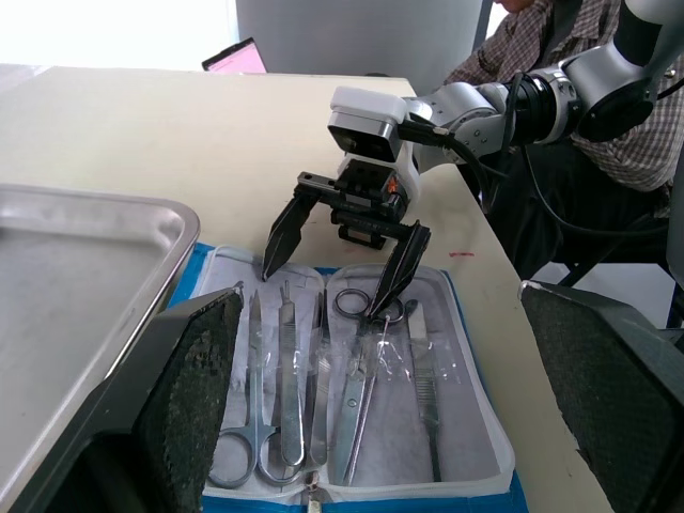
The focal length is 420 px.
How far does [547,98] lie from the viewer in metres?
0.339

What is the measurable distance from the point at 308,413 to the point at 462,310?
0.124 metres

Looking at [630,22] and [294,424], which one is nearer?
[294,424]

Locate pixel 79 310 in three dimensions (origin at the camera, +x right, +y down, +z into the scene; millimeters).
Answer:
(-171, 36, 267)

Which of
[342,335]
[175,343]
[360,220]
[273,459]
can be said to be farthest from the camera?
[360,220]

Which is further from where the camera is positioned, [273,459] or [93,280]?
[93,280]

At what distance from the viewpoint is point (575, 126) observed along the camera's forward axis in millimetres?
350

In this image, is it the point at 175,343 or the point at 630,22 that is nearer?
the point at 175,343

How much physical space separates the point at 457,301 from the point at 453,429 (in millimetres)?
94

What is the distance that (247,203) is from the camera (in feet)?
1.231

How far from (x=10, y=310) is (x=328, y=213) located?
9.37 inches

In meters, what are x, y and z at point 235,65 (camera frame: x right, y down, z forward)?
(-0.272, -0.480, 1.051)

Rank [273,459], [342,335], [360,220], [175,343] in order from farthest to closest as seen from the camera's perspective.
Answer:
[360,220] → [342,335] → [273,459] → [175,343]

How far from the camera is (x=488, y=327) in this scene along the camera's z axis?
0.263 m

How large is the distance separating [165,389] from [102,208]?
31.8 cm

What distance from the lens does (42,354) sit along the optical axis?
0.240 meters

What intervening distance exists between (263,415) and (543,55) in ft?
2.993

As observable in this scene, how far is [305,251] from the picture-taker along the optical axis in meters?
0.322

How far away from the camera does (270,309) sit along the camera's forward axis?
0.869ft

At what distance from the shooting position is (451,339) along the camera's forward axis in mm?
252

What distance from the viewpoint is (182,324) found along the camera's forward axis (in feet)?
0.234

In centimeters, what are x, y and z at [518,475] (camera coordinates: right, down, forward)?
(8.0, 10.0, 18.8)
